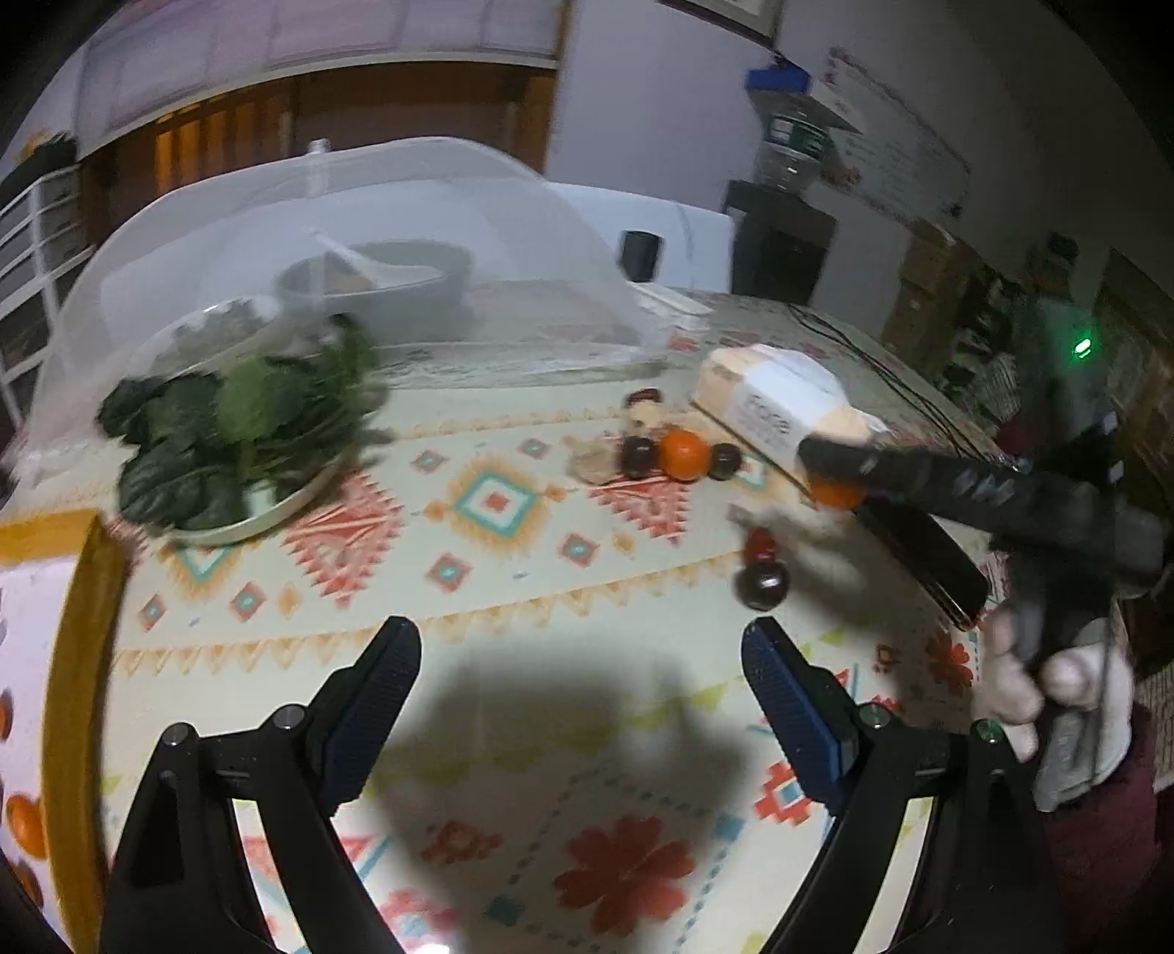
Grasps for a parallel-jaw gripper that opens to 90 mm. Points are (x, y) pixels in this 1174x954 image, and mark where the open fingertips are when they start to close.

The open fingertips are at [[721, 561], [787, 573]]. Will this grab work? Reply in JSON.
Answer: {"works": true}

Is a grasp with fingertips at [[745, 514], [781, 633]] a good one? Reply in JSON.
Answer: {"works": true}

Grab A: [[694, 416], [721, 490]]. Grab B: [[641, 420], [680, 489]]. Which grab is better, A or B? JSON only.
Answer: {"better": "B", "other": "blocked"}

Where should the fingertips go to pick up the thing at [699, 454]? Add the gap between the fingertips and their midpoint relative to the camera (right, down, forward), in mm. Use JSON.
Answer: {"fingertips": [[624, 418], [672, 492]], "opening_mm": 81, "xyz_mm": [44, -31, 305]}

